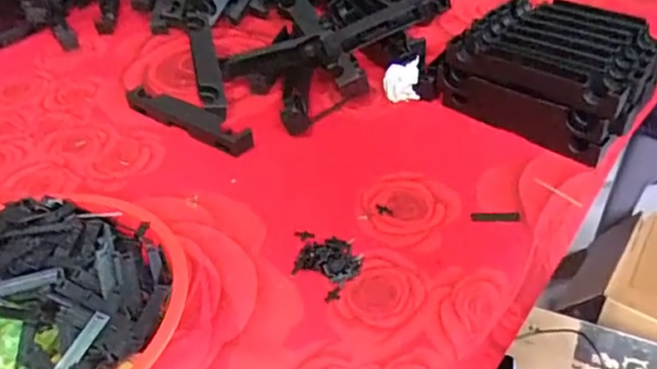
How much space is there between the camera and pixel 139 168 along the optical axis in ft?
2.225

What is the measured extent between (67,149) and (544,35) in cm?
57.8

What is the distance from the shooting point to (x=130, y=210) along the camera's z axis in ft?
1.632

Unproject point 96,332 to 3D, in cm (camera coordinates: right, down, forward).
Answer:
(-15.1, 9.7, 38.5)

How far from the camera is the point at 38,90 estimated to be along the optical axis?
2.784 feet

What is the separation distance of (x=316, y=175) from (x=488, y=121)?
22.6 centimetres

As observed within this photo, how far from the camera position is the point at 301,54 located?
2.412 ft

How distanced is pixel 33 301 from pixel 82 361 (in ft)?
0.182

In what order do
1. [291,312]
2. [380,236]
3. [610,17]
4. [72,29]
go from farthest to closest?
[72,29], [610,17], [380,236], [291,312]

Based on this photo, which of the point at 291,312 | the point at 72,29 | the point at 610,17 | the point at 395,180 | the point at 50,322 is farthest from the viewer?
the point at 72,29

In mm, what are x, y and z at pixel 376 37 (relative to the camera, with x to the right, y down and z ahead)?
(65, -197, 797)

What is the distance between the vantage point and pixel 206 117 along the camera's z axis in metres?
0.712

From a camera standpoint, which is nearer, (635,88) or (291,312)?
(291,312)

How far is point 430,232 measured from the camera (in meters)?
0.570

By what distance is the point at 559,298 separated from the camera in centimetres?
115.7

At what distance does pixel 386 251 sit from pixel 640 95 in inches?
12.62

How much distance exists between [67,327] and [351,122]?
42.8cm

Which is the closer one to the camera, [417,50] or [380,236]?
[380,236]

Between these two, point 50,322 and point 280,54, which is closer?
point 50,322

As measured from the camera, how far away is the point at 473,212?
1.939 feet

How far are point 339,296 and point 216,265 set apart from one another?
0.399 ft

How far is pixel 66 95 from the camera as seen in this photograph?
826mm

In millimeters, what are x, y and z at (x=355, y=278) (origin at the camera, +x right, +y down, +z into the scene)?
(24, 83, 524)
